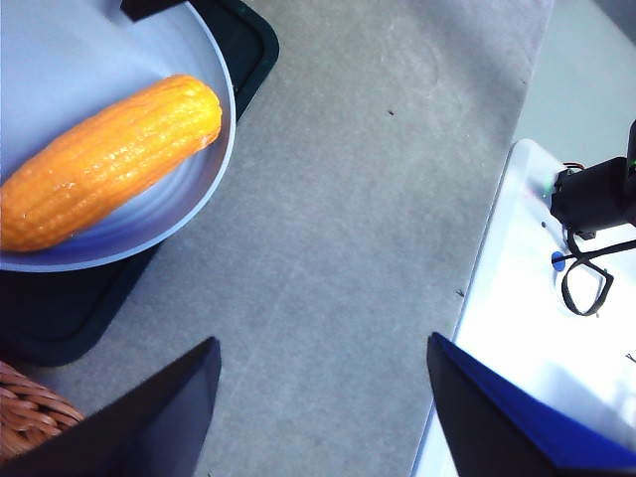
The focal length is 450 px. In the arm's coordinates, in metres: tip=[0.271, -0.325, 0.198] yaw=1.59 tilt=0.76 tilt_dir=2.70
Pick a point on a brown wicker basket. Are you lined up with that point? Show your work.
Brown wicker basket: at (34, 414)
Where the gripper would land if lowered straight down: (217, 366)
Offset right in the picture ~ -0.082 m
Offset up in the picture ~ -0.021 m
Picture right, in the arm's axes = (cos(yaw), sin(yaw)) = (cos(1.59), sin(1.59)) = (-0.019, 1.000)
Picture up, in the arm's axes = (-sin(yaw), cos(yaw)) = (-1.000, -0.019)
Move = offset right * picture right + offset up * picture up = -0.082 * (-0.019, 1.000) + (-0.021) * (-1.000, -0.019) = (0.023, -0.082) m
Goal = tip + move = (0.271, -0.325) + (0.023, -0.082) = (0.294, -0.407) m
Length of the move = sqrt(0.023**2 + (-0.082)**2) = 0.085 m
Lined up (within 0.02 m)? 0.085 >= 0.02, so no
